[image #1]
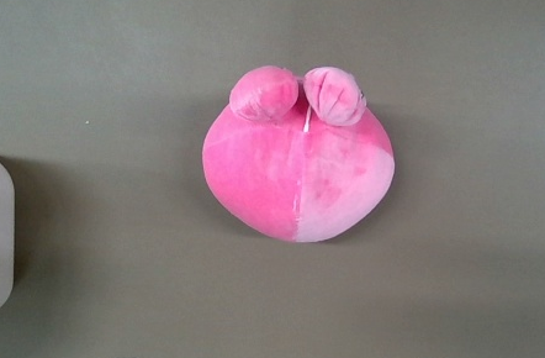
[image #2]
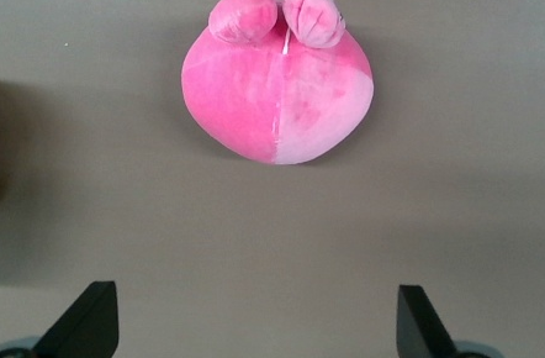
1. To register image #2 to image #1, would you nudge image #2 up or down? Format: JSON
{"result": "down"}
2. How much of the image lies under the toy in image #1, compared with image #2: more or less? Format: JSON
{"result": "less"}
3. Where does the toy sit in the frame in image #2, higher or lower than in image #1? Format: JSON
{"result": "higher"}
